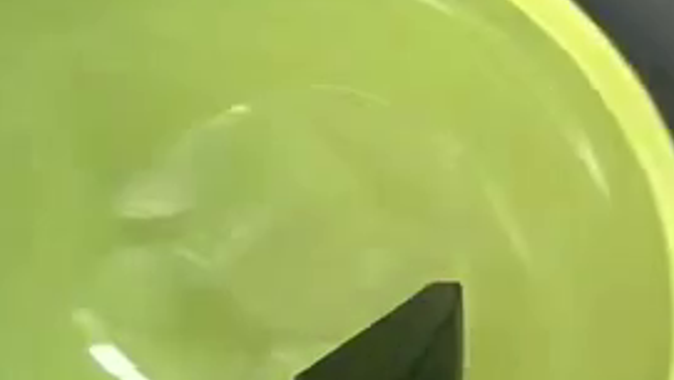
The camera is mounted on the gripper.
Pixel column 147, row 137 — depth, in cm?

23.4 cm

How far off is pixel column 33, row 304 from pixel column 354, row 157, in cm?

9.2 cm

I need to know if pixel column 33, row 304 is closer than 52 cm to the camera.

yes

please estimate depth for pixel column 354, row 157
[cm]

23.9 cm

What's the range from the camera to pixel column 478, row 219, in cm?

23.4 cm

